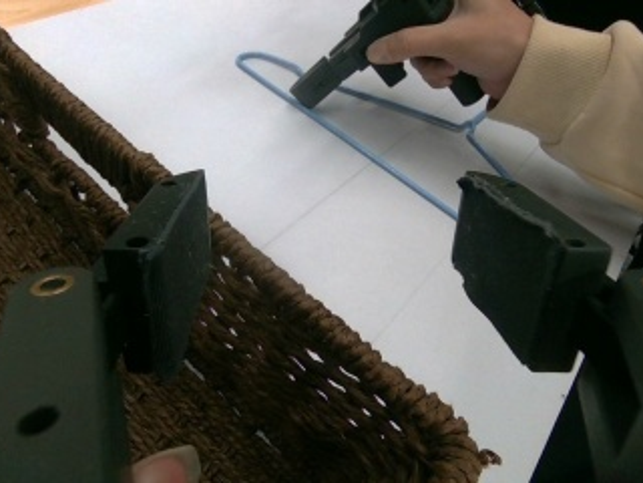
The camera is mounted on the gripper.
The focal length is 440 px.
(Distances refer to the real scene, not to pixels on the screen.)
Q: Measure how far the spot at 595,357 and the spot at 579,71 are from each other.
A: Approximately 0.291 m
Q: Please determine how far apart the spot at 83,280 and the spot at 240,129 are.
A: Approximately 0.287 m
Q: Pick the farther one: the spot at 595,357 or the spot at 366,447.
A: The spot at 366,447
